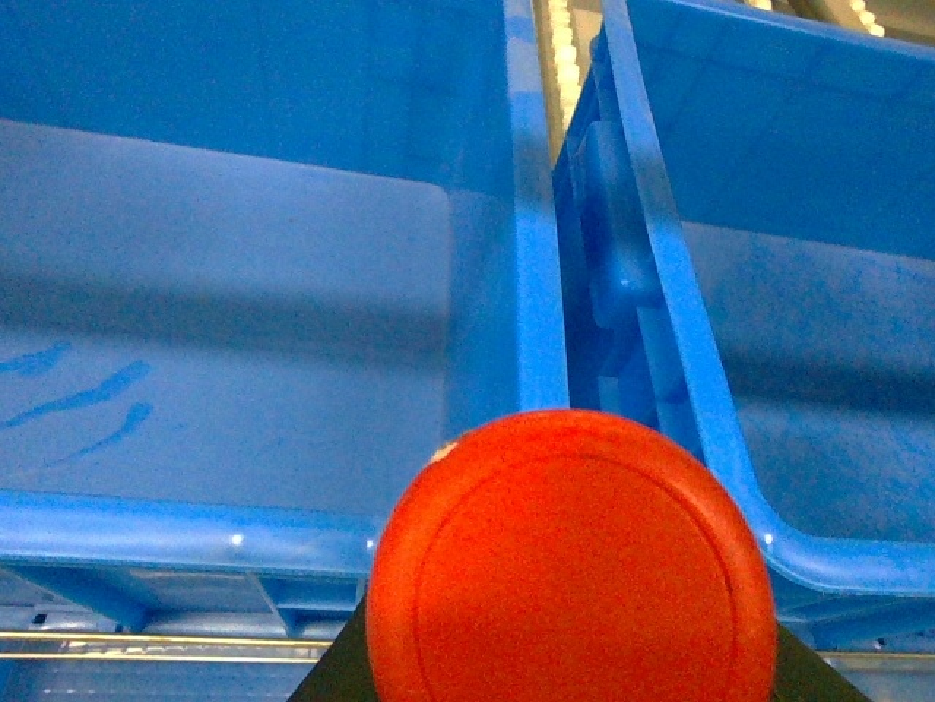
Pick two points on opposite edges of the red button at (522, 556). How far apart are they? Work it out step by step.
Real span ≈ 4.1 cm
Edges: (377, 556), (758, 556)
Apparent span = 758 − 377 = 381 px
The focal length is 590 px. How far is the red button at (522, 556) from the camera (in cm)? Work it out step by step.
Distance = focal length × real span / apparent span = 590 × 4.1 / 381 = 6.3 cm
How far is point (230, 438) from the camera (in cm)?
31.0
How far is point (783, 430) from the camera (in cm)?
38.7
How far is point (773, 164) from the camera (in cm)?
41.0
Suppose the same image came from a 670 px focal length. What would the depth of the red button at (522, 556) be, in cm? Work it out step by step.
Distance = focal length × real span / apparent span = 670 × 4.1 / 381 = 7.2 cm
